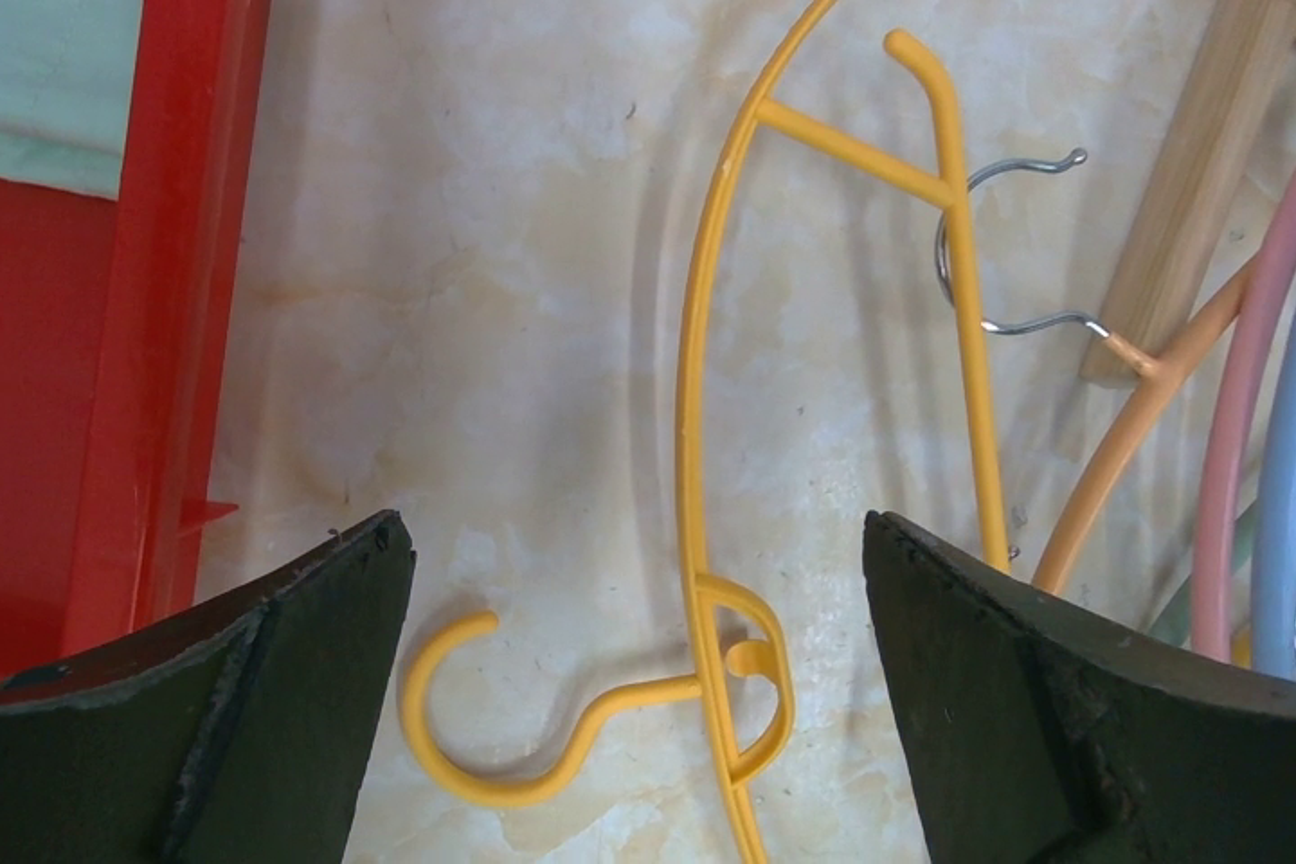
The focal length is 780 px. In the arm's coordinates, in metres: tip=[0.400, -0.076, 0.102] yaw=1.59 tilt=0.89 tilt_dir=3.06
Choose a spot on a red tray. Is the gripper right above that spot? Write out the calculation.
Red tray: pixel (47, 296)
Going straight down, the gripper lands at: (603, 500)
Gap right in the image: about -0.150 m
Gap up in the image: about 0.057 m
Image right, in the arm's axes = (cos(yaw), sin(yaw)) = (cos(1.59), sin(1.59)) = (-0.019, 1.000)
Image up, in the arm's axes = (-sin(yaw), cos(yaw)) = (-1.000, -0.019)
Move = gap right * image right + gap up * image up = -0.150 * (-0.019, 1.000) + 0.057 * (-1.000, -0.019) = (-0.054, -0.151) m
Goal = tip + move = (0.400, -0.076) + (-0.054, -0.151) = (0.346, -0.227) m
Length of the move = sqrt((-0.054)^2 + (-0.151)^2) = 0.160 m
Lined up (within 0.02 m)? 0.160 >= 0.02, so no
